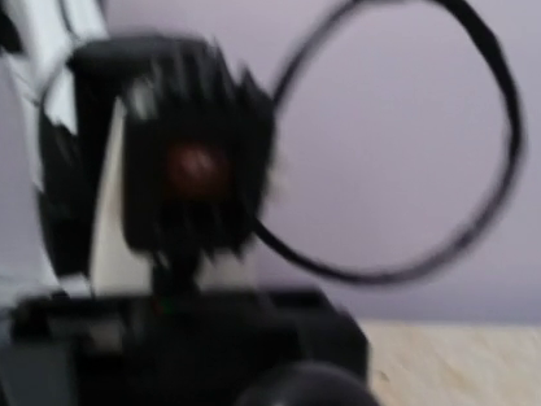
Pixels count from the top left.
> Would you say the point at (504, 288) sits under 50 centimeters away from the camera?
Nope.
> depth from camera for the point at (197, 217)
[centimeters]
16.4 centimeters.
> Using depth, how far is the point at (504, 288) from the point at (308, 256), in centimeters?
25.0 centimeters.
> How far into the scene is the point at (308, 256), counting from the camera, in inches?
30.0 inches.
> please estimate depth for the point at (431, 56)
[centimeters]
65.3 centimeters.
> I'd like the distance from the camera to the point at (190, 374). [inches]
7.3 inches.
